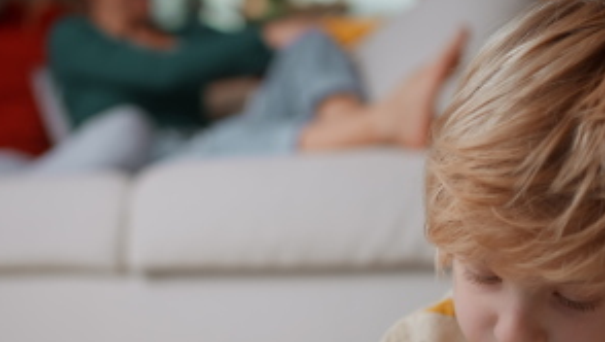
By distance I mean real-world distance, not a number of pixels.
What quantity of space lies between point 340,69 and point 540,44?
1357 millimetres

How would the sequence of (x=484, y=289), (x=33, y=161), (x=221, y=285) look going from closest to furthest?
(x=484, y=289) < (x=221, y=285) < (x=33, y=161)

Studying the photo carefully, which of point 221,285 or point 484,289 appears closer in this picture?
point 484,289

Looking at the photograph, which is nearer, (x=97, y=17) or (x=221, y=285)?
(x=221, y=285)

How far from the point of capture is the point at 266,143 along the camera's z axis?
6.11 ft

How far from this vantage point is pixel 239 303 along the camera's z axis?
1.58m

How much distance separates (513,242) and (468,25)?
130cm

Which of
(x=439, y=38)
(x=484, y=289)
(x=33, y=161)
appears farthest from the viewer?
(x=33, y=161)

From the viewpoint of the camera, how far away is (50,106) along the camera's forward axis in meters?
2.33

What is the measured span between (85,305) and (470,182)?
113cm

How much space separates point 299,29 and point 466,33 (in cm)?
65

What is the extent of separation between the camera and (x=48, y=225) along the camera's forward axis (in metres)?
1.69

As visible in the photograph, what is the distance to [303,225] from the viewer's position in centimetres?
153

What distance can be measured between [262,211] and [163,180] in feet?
0.60

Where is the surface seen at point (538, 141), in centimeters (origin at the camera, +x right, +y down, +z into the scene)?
(13, -2, 63)

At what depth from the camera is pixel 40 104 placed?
2.38m

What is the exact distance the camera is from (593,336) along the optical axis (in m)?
0.65

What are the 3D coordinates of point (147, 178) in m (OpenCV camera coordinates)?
(-0.24, 0.01, 1.68)

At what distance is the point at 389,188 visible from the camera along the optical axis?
150 centimetres

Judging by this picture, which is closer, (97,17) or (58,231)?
(58,231)

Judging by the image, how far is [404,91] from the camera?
5.58 feet

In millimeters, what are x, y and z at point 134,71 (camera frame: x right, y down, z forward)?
(-331, -196, 2141)

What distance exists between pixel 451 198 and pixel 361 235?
838 millimetres
